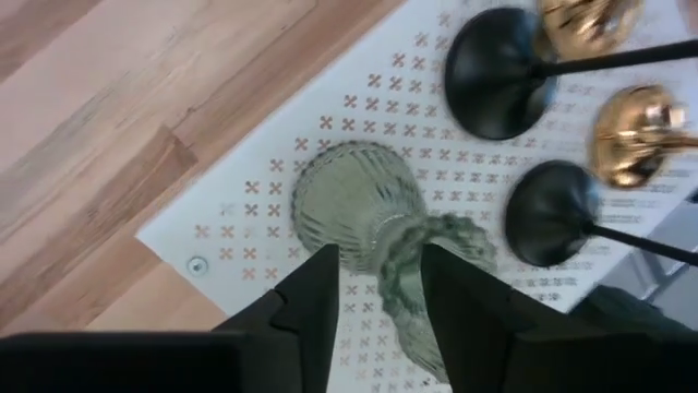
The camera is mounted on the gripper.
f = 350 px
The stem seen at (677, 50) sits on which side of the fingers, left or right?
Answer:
Right
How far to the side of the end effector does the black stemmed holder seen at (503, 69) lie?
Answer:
0.070 meters to the right
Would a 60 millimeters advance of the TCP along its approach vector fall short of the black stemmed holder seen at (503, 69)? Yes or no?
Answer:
Yes
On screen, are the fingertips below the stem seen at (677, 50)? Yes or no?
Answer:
Yes
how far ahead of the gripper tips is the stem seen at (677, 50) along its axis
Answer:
About 0.034 meters
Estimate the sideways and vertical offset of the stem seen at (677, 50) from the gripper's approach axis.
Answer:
0.102 meters to the right, then 0.062 meters up
